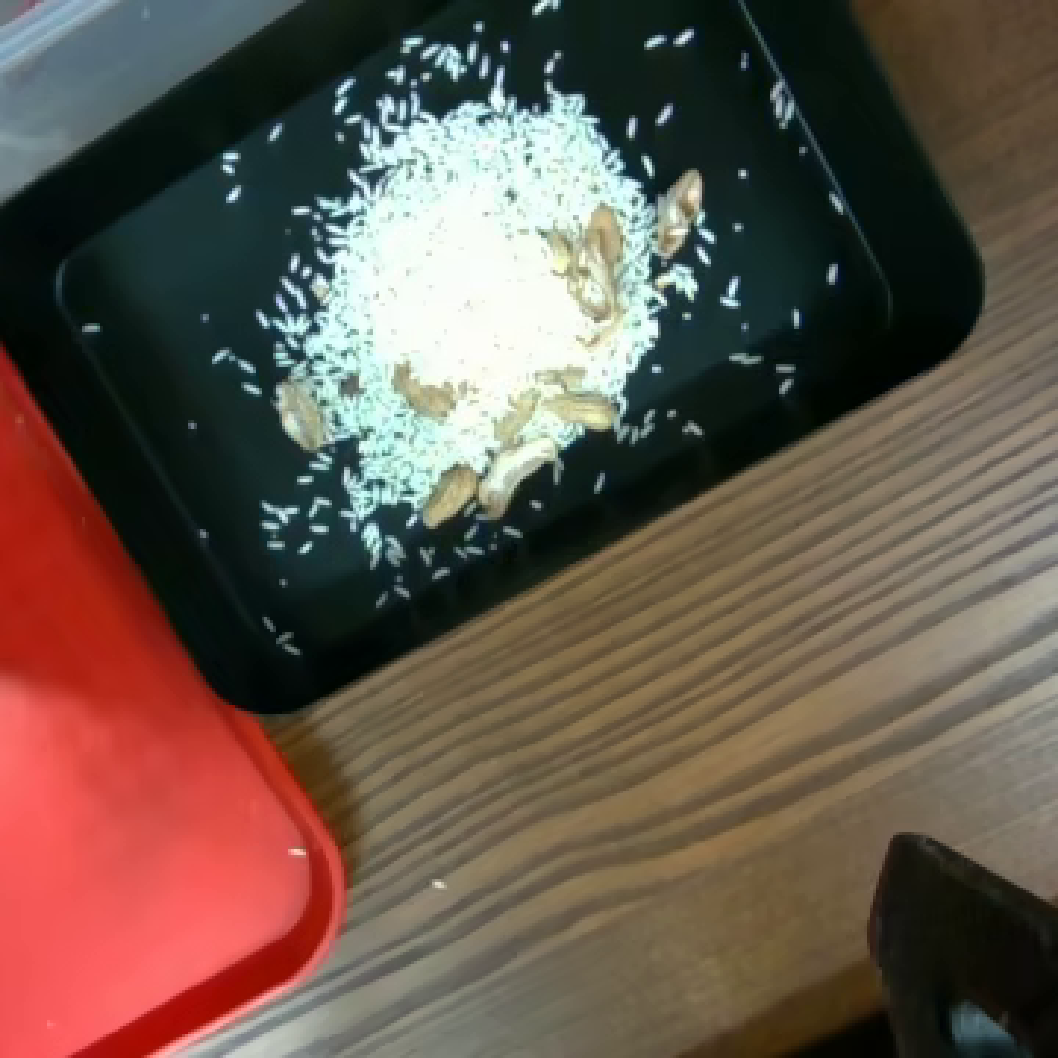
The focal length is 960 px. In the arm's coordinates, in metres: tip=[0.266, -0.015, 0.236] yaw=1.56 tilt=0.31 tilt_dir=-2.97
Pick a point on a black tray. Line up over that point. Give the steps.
Black tray: at (119, 248)
Going straight down, the gripper lands at: (459, 539)
Gap right in the picture ≈ -0.120 m
Gap up in the picture ≈ 0.101 m
Picture right, in the arm's axes = (cos(yaw), sin(yaw)) = (cos(1.56), sin(1.56)) = (0.011, 1.000)
Picture up, in the arm's axes = (-sin(yaw), cos(yaw)) = (-1.000, 0.011)
Move = gap right * picture right + gap up * picture up = -0.120 * (0.011, 1.000) + 0.101 * (-1.000, 0.011) = (-0.102, -0.119) m
Goal = tip + move = (0.266, -0.015) + (-0.102, -0.119) = (0.164, -0.134) m
Length of the move = sqrt((-0.102)^2 + (-0.119)^2) = 0.157 m
Lined up to begin with (within 0.02 m)? 0.157 >= 0.02, so no
